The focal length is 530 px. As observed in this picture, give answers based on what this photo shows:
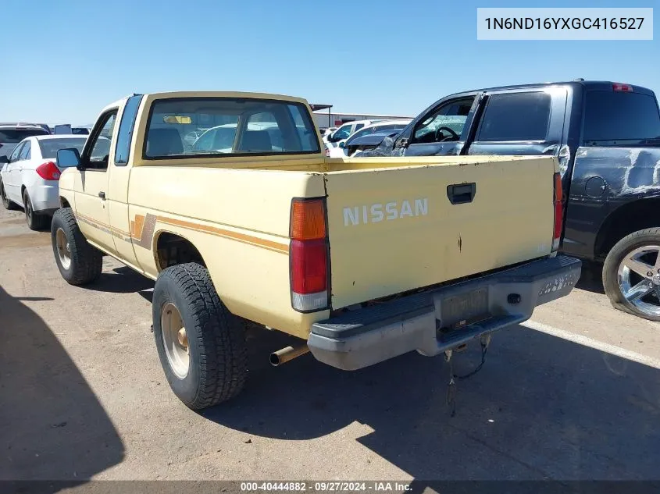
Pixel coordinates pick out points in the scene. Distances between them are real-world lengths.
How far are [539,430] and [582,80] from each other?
11.7 ft

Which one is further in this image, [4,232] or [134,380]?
[4,232]

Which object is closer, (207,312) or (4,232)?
(207,312)

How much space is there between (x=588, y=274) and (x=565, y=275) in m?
3.28

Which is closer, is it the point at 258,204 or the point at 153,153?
the point at 258,204

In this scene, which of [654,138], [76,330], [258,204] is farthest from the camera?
[654,138]

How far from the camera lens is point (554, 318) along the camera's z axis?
4719 mm

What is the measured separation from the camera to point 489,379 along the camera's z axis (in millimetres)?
3598

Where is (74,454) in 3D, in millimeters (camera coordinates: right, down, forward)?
(-1357, 1104, 2820)

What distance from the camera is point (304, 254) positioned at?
2.30 metres

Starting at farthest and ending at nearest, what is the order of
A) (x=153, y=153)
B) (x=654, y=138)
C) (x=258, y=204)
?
(x=654, y=138) → (x=153, y=153) → (x=258, y=204)

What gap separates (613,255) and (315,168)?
2.75 meters

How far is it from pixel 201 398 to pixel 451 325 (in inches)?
58.5

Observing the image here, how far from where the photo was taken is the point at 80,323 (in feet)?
15.4

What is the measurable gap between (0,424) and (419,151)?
503 cm

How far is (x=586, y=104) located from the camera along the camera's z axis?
5.00m

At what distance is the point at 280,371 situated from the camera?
149 inches

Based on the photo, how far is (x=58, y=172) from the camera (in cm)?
820

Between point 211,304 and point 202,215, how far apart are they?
0.50 m

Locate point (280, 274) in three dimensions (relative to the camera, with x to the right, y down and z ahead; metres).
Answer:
(-0.22, 0.12, 2.42)

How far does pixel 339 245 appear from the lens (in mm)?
2371

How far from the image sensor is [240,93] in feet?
14.2

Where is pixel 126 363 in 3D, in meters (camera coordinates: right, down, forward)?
(-1.49, 0.85, 3.89)
